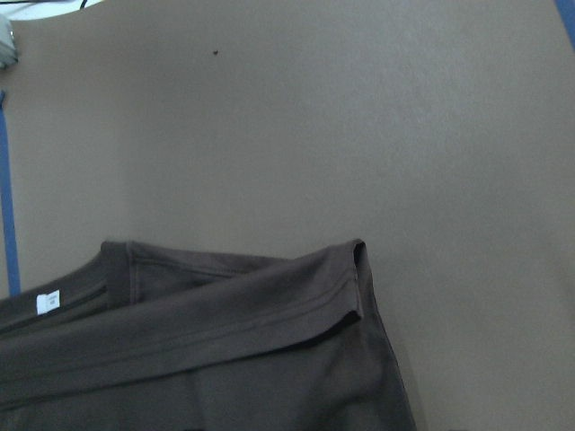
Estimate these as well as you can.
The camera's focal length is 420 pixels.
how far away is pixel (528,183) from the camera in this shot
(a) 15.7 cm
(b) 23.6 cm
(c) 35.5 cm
(b) 23.6 cm
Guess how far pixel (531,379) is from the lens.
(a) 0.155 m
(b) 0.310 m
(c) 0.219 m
(c) 0.219 m
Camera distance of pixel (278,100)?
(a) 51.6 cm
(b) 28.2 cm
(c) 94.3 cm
(b) 28.2 cm
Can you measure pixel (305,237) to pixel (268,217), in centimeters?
2.8 cm
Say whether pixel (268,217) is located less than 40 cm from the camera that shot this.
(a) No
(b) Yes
(b) Yes
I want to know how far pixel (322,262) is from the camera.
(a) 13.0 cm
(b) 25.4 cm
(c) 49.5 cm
(b) 25.4 cm
